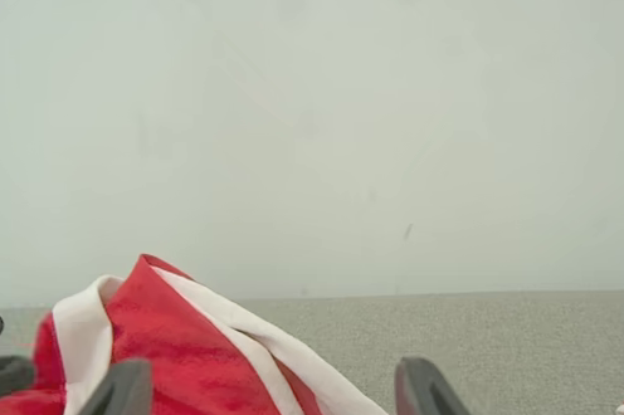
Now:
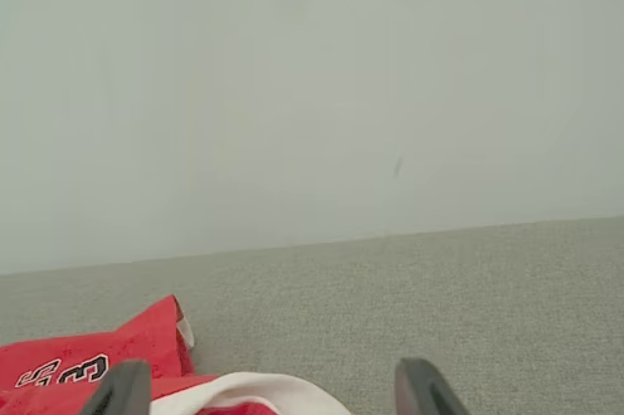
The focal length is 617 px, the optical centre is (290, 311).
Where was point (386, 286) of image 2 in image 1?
[399, 344]
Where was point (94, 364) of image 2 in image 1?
hidden
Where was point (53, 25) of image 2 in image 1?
[98, 80]
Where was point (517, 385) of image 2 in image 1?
out of view
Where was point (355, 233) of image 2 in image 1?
[365, 288]
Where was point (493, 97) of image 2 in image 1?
[502, 172]
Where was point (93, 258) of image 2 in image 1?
hidden
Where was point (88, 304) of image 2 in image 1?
hidden
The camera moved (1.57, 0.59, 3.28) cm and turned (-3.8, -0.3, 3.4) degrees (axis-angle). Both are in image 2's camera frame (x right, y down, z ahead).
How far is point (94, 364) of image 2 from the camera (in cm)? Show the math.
Match in image 1: hidden, so can't triangulate
Depth ≈ 31.5 cm
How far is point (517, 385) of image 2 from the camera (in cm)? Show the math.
Match in image 1: out of view, so can't triangulate
Depth ≈ 27.4 cm
